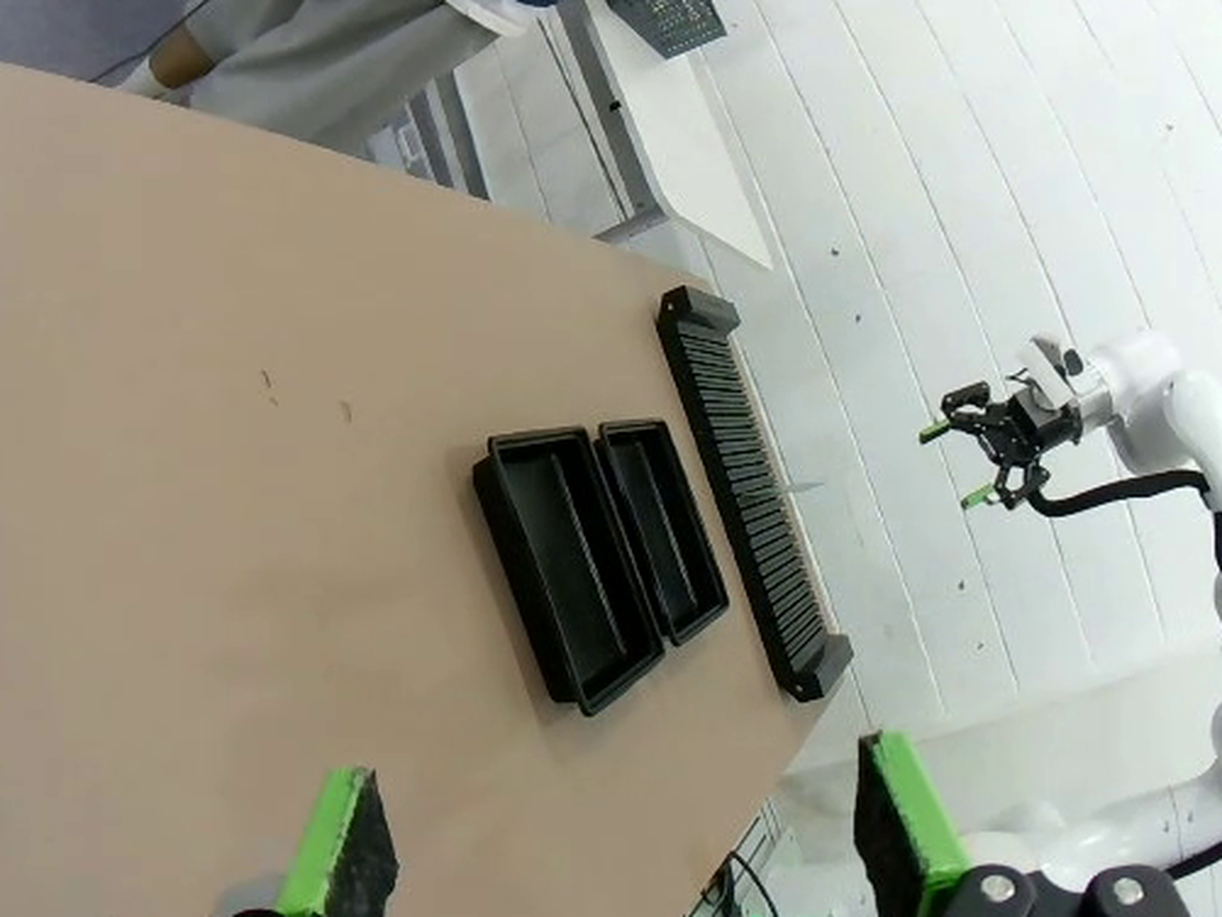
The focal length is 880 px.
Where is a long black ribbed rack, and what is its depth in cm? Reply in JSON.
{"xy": [808, 654], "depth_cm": 99.6}
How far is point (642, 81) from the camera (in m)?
1.356
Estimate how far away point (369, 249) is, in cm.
53.9
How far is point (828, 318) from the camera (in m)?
2.084
